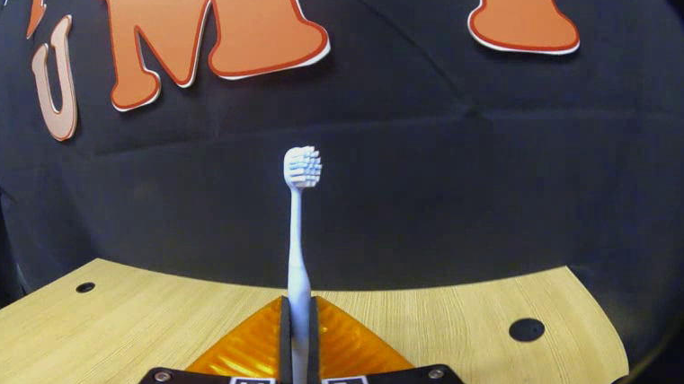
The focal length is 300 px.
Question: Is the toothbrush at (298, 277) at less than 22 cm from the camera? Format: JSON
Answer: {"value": true}

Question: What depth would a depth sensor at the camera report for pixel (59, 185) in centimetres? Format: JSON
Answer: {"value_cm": 42.2}

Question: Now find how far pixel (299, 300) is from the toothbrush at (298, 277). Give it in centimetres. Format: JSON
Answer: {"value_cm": 1.4}

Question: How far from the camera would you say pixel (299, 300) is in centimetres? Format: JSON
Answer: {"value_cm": 13.6}

